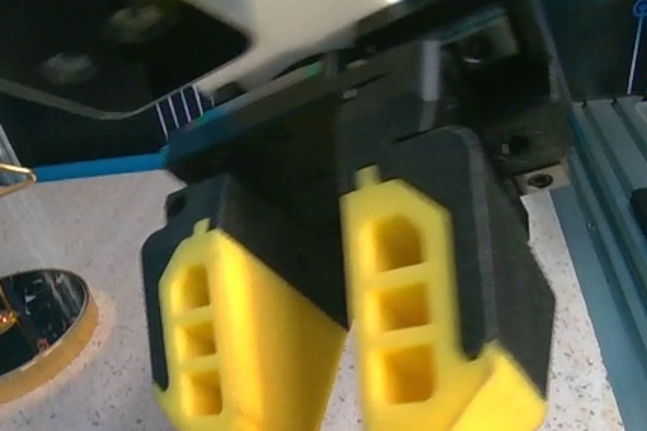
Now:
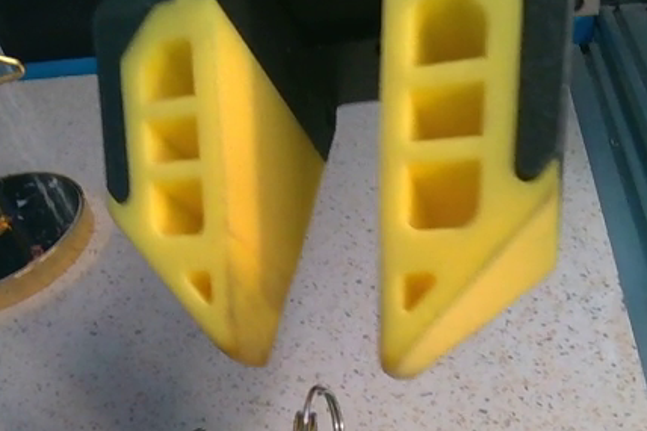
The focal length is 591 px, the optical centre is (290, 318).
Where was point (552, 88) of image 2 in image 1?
moved
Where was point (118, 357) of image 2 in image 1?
out of view
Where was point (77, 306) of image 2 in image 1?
[81, 397]
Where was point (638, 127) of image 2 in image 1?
[611, 212]
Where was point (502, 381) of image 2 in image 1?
out of view
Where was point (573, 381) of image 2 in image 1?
out of view
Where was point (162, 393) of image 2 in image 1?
out of view
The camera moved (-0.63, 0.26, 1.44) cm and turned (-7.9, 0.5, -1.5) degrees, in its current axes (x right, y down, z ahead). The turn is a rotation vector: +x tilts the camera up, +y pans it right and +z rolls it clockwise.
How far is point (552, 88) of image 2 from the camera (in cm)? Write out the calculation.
Same point in image 1: it moved, so can't triangulate
Estimated depth ≈ 7.8 cm
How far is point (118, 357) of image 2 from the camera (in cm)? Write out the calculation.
Same point in image 1: out of view, so can't triangulate
Estimated depth ≈ 36.3 cm
